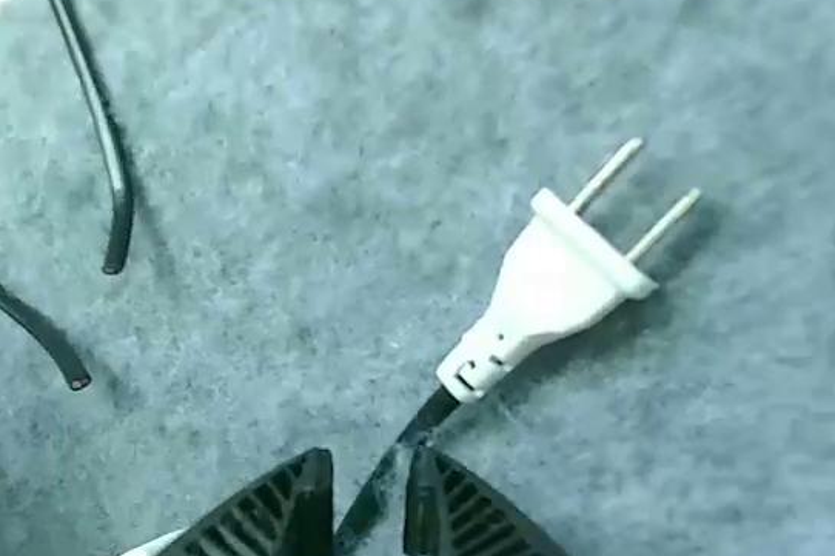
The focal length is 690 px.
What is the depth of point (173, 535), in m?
0.17
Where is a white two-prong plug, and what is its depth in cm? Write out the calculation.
Pixel: (553, 285)
Edge pixels: (530, 222), (593, 324)
Apparent size = √((593 - 530)² + (324 - 222)²) = 120 px
Real size ≈ 2.0 cm
Distance = focal length × real size / apparent size = 690 × 2.0 / 120 = 11.5 cm
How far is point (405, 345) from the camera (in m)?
0.14
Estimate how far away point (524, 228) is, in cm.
12.7
